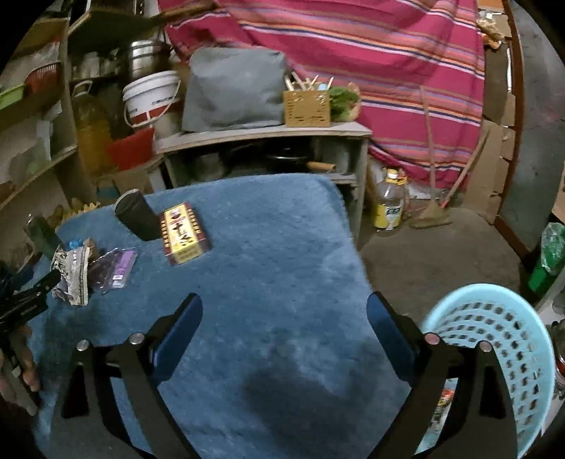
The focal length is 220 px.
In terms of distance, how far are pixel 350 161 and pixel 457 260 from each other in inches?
30.29

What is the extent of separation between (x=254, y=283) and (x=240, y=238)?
84 millimetres

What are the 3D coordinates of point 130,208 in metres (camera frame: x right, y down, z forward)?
(-0.229, -0.035, 0.266)

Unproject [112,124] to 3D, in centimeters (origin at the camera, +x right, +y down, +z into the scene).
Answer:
(-85.0, -53.2, 72.7)

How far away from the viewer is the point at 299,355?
159mm

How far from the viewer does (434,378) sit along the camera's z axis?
0.043 m

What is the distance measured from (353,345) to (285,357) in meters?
0.058

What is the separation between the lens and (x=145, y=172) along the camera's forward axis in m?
0.616

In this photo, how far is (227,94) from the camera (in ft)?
2.151

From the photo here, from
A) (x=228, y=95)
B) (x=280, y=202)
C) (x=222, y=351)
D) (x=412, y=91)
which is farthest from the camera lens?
(x=412, y=91)

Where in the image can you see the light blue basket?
[494,339]

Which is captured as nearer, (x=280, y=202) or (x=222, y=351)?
(x=222, y=351)

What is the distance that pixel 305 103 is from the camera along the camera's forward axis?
2.053 ft

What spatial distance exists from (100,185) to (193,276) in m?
0.796

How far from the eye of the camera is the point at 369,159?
3.491 ft

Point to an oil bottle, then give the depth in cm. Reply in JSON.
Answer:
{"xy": [388, 208], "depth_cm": 94.8}

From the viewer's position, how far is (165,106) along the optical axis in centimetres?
75.0

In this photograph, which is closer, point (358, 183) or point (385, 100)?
point (358, 183)

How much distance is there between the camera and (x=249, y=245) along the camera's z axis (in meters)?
0.275

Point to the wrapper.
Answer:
(72, 275)
